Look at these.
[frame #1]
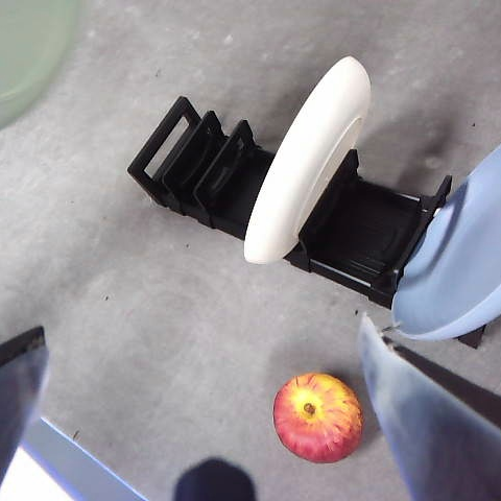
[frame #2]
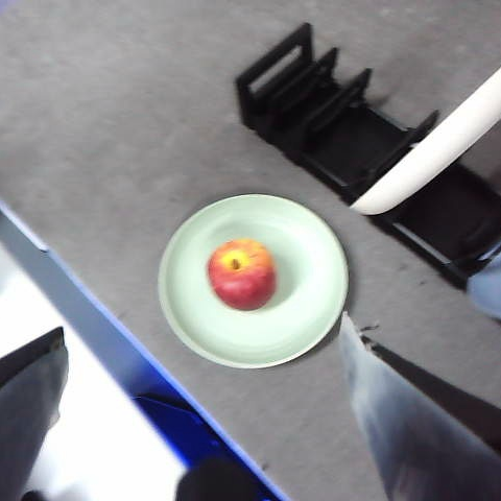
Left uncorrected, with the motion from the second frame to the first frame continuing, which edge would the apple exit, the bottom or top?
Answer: Bottom.
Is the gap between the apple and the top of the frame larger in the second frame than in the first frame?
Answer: No.
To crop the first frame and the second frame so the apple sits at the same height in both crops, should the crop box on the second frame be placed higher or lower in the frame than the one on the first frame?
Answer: Higher.
